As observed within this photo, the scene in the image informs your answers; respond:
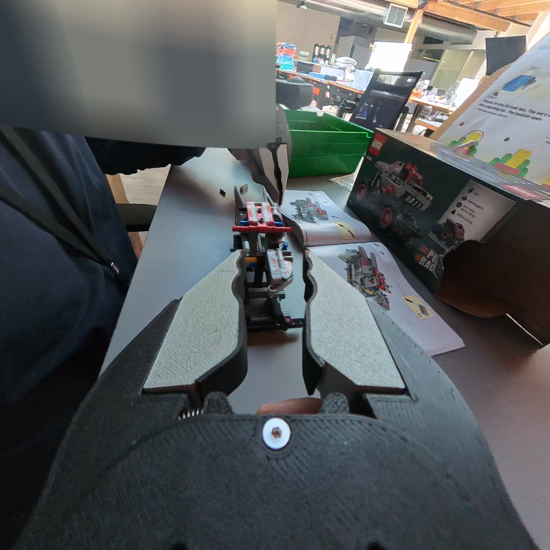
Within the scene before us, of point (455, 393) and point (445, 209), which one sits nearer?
point (455, 393)

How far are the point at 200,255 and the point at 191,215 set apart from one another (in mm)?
102

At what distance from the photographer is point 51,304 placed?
0.214 metres

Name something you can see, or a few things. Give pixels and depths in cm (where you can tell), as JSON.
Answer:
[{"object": "part-built lego truck", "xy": [261, 238]}, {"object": "green bin", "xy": [327, 143], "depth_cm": 52.2}, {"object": "dark set box", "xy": [416, 214], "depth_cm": 33.0}, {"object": "grey table", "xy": [190, 267], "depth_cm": 28.9}]

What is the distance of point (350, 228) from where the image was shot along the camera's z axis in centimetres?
37.7

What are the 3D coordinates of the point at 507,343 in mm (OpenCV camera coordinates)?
(275, 81, 273)

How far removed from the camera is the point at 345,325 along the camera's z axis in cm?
8.2

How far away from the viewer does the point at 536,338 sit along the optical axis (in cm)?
28.3

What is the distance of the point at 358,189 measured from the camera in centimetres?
44.9

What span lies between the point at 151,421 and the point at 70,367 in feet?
0.845

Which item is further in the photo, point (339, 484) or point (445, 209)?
point (445, 209)

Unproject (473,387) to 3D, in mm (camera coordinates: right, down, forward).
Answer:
(194, 110, 226)

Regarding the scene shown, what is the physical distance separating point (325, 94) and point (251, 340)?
17.901 feet

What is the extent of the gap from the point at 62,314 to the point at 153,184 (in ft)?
6.917

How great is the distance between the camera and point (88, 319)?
252mm

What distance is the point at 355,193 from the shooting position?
0.459 meters

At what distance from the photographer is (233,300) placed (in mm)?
94

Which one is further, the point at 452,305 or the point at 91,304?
the point at 452,305
